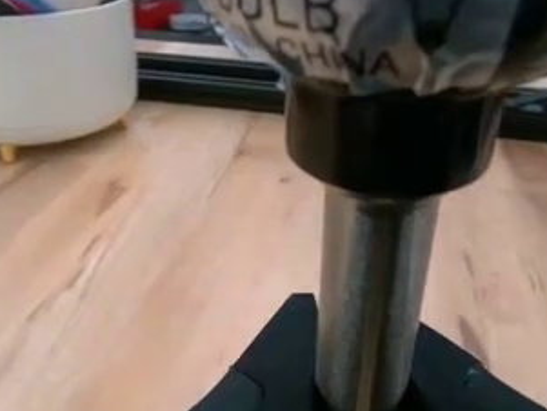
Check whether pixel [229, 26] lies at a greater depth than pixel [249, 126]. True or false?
false

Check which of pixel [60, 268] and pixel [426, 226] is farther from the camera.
pixel [60, 268]

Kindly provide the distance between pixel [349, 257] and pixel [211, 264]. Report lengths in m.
0.252 meters

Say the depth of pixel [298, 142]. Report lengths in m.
0.063 meters

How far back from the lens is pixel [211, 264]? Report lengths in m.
0.311 meters

